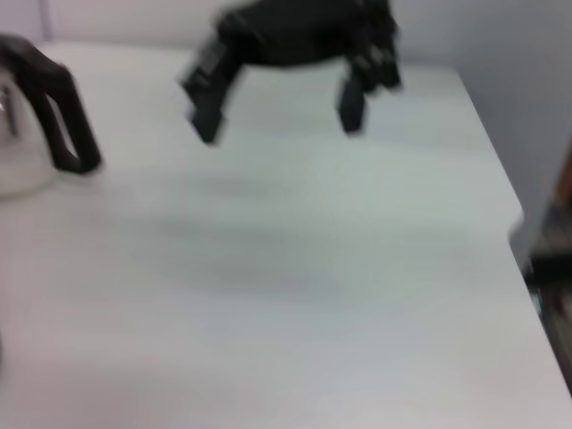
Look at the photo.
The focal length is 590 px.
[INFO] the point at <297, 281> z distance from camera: 16.2 in
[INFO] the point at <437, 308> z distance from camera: 15.3 in
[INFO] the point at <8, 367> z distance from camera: 13.2 in
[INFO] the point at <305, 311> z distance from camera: 15.1 in
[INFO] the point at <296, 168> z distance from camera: 21.8 in
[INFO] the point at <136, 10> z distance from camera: 33.0 in
